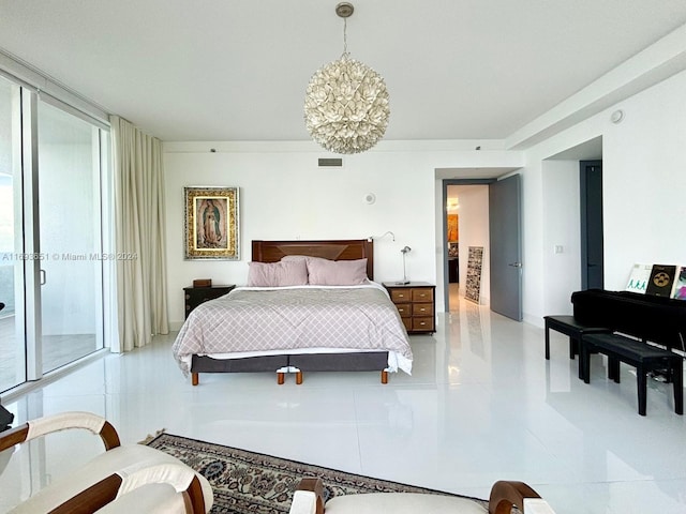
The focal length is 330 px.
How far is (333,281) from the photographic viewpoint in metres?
4.23

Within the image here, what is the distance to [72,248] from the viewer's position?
3629 millimetres

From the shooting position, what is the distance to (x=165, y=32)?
2.47 metres

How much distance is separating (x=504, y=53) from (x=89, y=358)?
5.20 meters

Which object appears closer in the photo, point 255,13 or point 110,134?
point 255,13

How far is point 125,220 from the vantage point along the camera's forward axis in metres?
4.11

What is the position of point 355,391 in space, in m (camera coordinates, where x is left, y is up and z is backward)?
(-0.10, -1.14, -2.79)

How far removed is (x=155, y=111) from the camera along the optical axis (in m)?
3.88

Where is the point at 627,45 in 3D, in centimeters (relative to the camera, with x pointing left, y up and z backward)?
(-232, 173, -269)

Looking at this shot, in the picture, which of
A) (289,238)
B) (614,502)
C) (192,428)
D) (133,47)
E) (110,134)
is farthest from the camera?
(289,238)

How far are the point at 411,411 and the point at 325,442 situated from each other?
2.35 ft

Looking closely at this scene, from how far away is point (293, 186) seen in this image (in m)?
5.05

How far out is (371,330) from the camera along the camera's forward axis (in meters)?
2.86

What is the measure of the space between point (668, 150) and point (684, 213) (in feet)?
1.93

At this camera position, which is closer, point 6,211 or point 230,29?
point 230,29

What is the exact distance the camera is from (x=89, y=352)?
3.85m

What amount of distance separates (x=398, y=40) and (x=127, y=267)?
13.0ft

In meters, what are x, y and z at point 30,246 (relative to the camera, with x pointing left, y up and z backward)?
(2.89, 0.09, -3.05)

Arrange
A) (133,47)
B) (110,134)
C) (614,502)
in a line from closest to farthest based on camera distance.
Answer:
(614,502) < (133,47) < (110,134)

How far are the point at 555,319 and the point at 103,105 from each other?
17.8 feet

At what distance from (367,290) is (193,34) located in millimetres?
2781

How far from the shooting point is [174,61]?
2.85 metres
